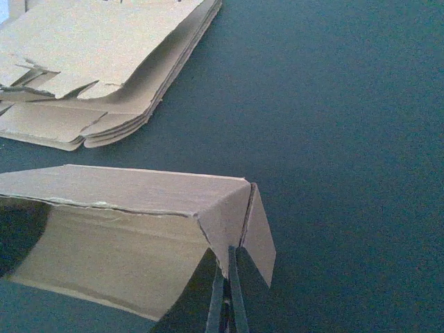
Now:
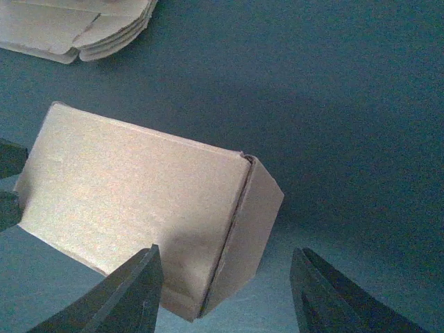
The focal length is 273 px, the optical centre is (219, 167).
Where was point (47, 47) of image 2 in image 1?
[54, 136]
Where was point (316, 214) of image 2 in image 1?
[307, 277]
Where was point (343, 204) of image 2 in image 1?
[332, 266]
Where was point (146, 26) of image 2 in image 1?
[146, 122]
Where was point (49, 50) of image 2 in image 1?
[56, 138]
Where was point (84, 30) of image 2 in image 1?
[92, 123]
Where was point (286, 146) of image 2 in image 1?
[273, 215]
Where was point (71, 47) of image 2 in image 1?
[78, 136]
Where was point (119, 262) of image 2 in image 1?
moved
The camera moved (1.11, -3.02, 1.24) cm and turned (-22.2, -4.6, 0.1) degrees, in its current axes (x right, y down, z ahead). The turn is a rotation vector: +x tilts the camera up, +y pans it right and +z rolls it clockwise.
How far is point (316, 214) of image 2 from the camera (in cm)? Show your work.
In image 1: (307, 277)
Lens distortion: small
Corrected for the turn = (307, 277) rotated by (22.2, 4.6, -0.1) degrees = (325, 167)
Disparity in y = 167 − 214 = -47 px
Pixels from centre = 167 − 167 = 0 px
Depth = (focal length × move down − pixels from centre × move ahead) ÷ disparity = (273 × (-3.02) − 0 × 1.24) ÷ (-47) = (-824.46 − 0) ÷ (-47) = -824.46 ÷ (-47) = 17.5 cm
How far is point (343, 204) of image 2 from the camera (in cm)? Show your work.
In image 1: (332, 266)
Lens distortion: small
Corrected for the turn = (332, 266) rotated by (22.2, 4.6, -0.1) degrees = (351, 157)
Disparity in y = 157 − 204 = -47 px
Pixels from centre = 157 − 167 = -10 px
Depth = (focal length × move down − pixels from centre × move ahead) ÷ disparity = (273 × (-3.02) − (-10) × 1.24) ÷ (-47) = (-824.46 − (-12.4)) ÷ (-47) = -812.06 ÷ (-47) = 17.3 cm
